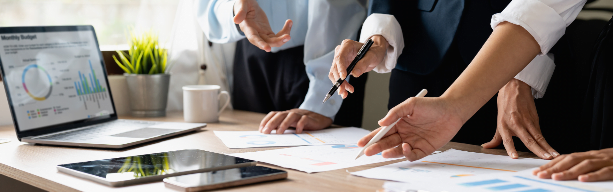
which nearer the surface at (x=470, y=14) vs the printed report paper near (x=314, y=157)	the printed report paper near (x=314, y=157)
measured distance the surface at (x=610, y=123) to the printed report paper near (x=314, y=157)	16.8 inches
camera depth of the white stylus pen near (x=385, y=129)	35.3 inches
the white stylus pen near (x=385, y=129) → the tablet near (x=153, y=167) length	12.7 inches
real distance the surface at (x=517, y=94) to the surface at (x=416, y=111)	8.1 inches
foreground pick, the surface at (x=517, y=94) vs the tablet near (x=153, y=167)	the tablet near (x=153, y=167)
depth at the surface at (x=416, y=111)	35.1 inches
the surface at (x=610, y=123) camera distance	35.8 inches
